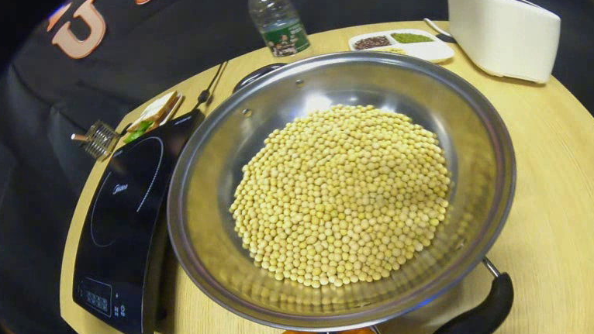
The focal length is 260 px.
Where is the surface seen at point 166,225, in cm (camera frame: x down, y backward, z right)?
(6.4, -23.2, -14.2)

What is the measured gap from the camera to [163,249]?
22.0 centimetres

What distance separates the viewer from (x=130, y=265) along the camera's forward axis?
0.19 meters

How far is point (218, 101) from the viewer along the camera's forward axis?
0.46m

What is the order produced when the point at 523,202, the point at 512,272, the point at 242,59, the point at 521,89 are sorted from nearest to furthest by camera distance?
the point at 512,272, the point at 523,202, the point at 521,89, the point at 242,59

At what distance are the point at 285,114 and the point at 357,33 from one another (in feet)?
1.31

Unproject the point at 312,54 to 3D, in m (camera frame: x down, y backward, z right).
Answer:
(-0.207, -0.363, 0.018)

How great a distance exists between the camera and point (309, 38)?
1.781ft

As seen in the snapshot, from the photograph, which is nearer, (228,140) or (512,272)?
(512,272)

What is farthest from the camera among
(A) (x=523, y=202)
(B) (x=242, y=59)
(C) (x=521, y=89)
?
(B) (x=242, y=59)

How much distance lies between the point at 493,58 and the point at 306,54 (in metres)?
0.27

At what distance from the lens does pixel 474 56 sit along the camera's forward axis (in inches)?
10.12

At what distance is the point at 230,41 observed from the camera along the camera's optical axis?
63.0cm

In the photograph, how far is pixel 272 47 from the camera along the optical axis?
332mm

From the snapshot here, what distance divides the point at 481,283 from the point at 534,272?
0.166 feet

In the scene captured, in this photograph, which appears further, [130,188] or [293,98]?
[130,188]

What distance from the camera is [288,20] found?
296 mm

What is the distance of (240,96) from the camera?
0.734 feet

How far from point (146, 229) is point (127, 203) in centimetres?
7.8

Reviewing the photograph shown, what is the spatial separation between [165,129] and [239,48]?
0.46 metres

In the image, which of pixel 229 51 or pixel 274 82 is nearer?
pixel 274 82

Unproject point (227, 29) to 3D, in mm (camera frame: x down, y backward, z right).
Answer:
(-453, -591, -209)

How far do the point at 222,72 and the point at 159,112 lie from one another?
209 mm
